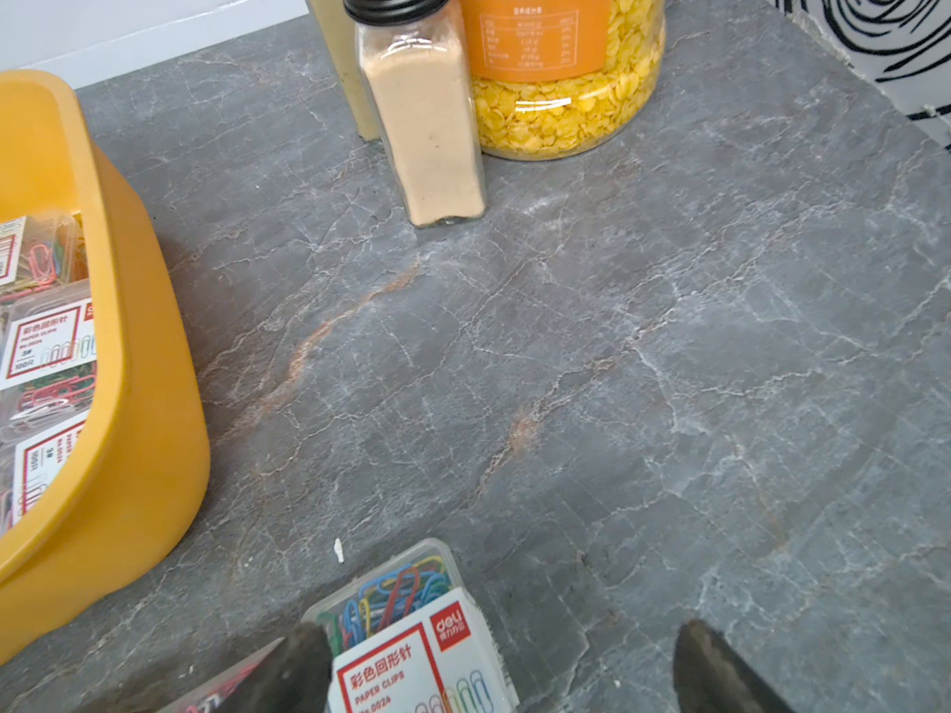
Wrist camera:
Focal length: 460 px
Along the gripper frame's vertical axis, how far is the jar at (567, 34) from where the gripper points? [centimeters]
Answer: up by 12.5cm
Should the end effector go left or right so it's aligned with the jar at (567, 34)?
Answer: right
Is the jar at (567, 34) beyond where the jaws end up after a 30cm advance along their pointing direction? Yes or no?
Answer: no
